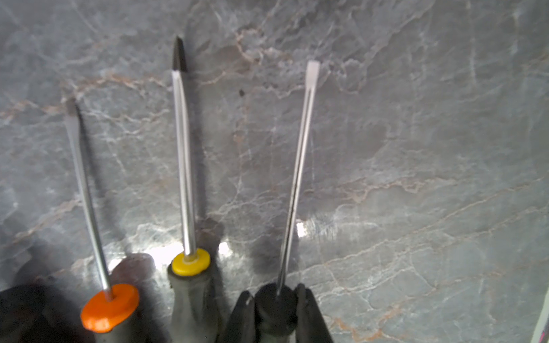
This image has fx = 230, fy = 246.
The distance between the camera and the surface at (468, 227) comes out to 10.5 centimetres.
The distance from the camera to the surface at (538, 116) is 9.1 centimetres.
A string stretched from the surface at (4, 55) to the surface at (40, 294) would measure 8.8 centimetres.
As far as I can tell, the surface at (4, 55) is 7.0 centimetres from the camera.
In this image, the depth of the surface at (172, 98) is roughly 7.8 centimetres.
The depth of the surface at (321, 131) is 8.6 centimetres.
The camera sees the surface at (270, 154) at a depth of 8.7 centimetres.
